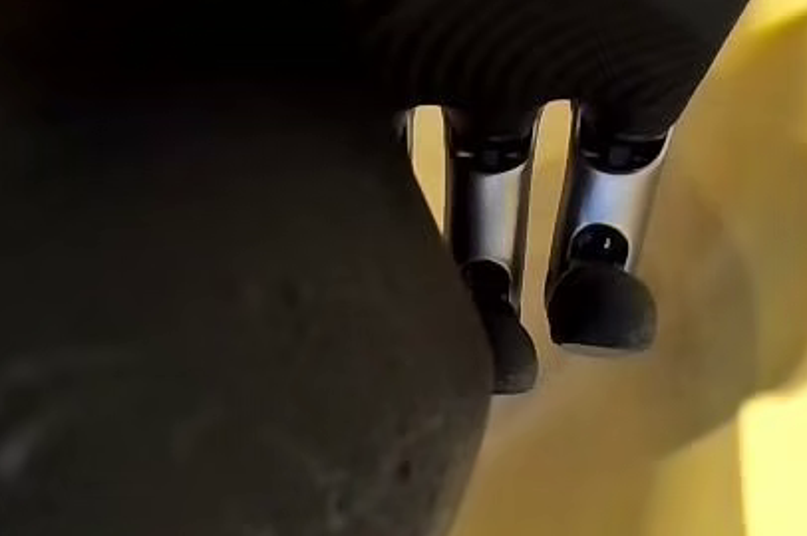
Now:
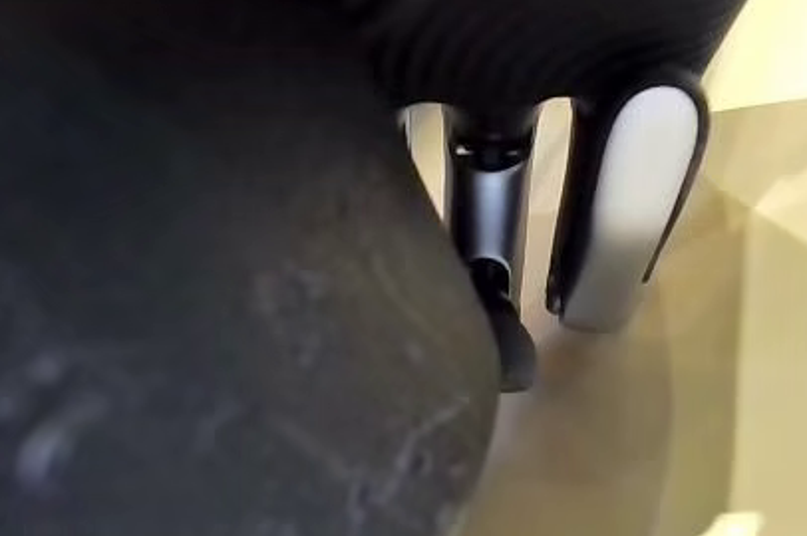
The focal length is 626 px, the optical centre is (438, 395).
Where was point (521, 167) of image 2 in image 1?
on the gripper
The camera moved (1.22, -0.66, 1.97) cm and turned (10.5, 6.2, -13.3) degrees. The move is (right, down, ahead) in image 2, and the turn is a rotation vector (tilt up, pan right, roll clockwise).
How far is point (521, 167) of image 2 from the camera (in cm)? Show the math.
Match in image 1: it moves with the camera, so can't triangulate
Depth ~ 11.5 cm
